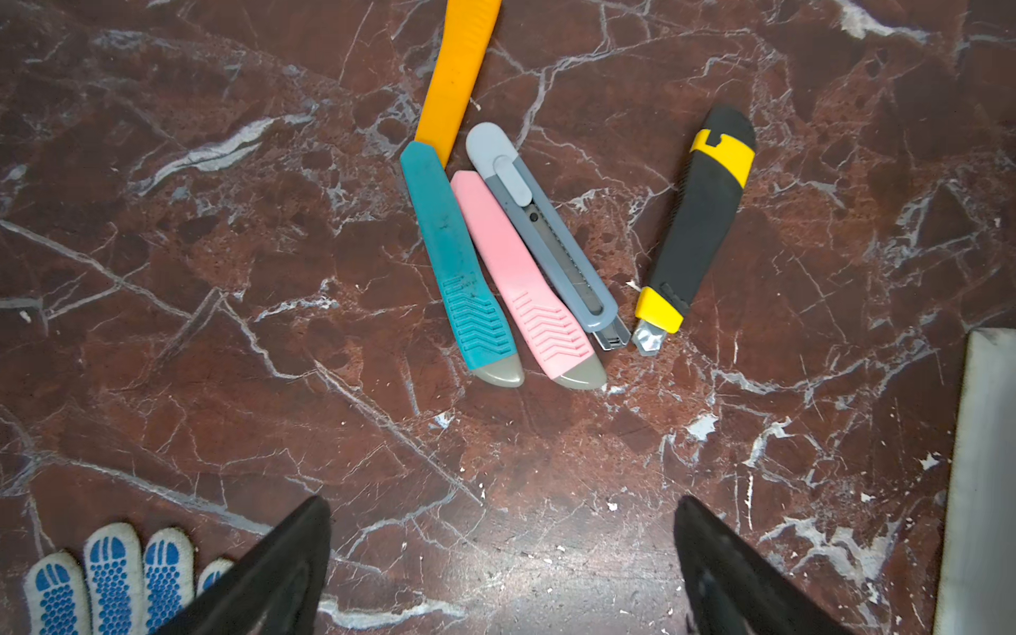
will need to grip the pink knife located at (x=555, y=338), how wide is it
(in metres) Roughly 0.028 m.
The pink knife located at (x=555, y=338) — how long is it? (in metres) Approximately 0.156 m.
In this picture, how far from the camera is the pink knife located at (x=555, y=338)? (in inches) About 8.8 in from the camera.
